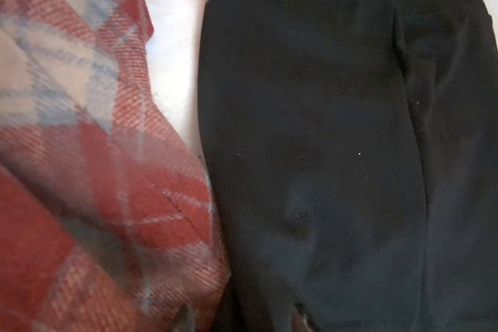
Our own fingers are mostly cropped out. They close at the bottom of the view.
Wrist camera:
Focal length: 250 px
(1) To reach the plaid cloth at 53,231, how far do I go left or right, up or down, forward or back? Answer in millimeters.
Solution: Left: 63 mm, up: 34 mm and forward: 4 mm.
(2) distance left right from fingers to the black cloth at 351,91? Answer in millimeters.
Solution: Right: 79 mm.
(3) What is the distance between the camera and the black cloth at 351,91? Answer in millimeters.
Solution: Roughly 185 mm.
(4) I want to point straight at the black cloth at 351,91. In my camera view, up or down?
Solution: Up.
